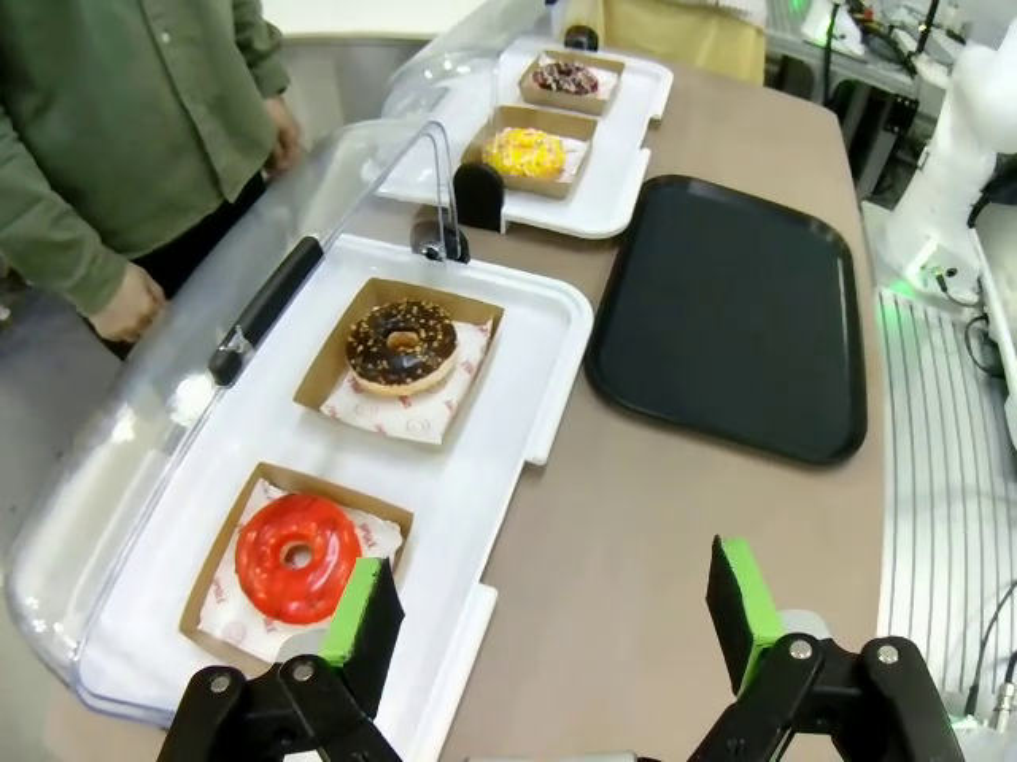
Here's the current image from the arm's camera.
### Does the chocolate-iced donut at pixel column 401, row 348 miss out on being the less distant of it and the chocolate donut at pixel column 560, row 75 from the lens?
no

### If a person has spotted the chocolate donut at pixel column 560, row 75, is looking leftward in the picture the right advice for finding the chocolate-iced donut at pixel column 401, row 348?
yes

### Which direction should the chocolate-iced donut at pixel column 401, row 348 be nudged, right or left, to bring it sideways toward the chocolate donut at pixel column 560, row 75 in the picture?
right

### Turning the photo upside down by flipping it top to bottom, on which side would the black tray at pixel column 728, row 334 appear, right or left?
right

